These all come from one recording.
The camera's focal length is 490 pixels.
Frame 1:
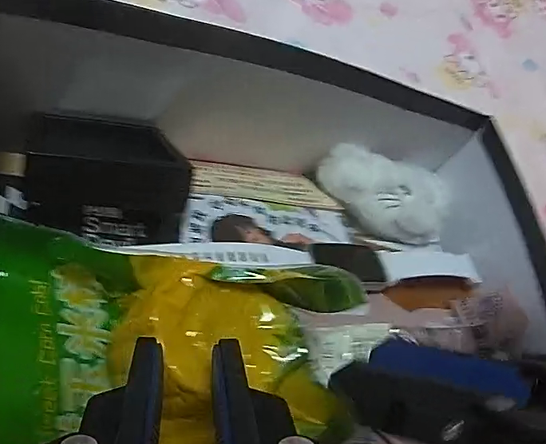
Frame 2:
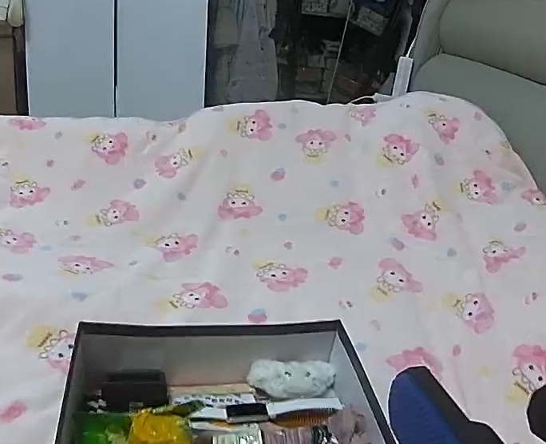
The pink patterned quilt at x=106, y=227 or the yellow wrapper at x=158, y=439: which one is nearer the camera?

The yellow wrapper

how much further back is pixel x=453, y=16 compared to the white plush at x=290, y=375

0.848 meters

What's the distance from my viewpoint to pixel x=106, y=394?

0.459 meters

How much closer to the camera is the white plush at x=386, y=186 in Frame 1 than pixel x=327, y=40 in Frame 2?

1.855 meters

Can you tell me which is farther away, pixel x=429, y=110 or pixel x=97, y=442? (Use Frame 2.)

Pixel x=429, y=110

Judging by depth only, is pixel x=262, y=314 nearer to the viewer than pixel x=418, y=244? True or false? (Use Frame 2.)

True

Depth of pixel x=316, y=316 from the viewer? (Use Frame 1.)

0.208 meters

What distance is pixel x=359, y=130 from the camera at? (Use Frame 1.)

0.275 meters

